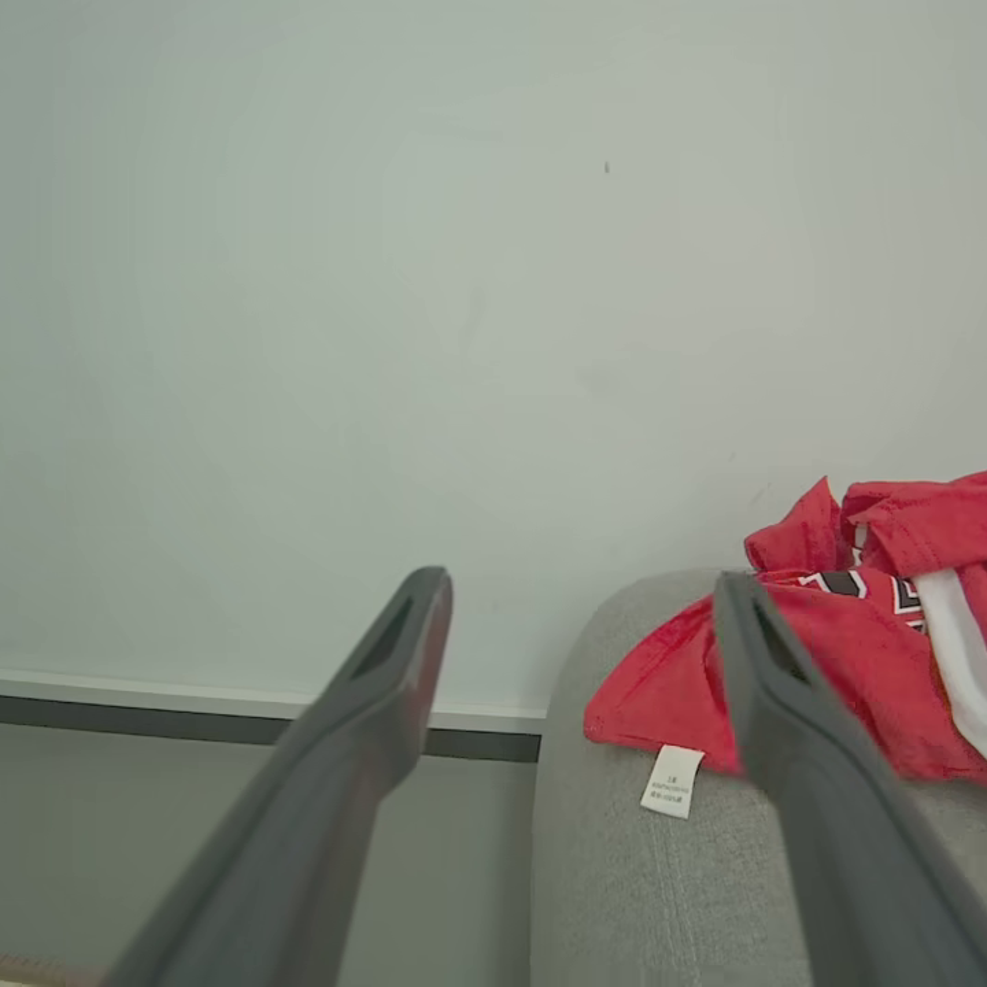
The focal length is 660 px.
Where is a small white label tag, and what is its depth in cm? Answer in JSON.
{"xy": [675, 769], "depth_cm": 31.3}
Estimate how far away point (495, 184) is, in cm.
49.4
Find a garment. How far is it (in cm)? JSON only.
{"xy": [984, 594], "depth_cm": 29.0}
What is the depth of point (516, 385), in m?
0.564
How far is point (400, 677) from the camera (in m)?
0.085
